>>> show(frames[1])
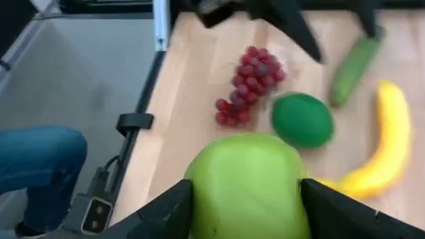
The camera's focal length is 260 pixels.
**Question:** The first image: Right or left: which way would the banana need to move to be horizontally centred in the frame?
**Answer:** Left.

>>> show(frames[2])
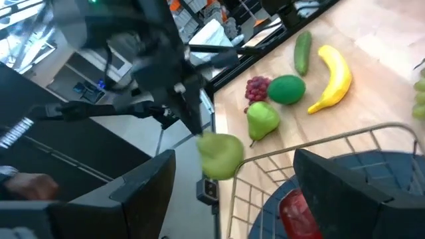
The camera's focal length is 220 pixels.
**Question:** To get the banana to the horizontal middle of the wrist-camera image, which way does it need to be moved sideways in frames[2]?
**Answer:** Left.

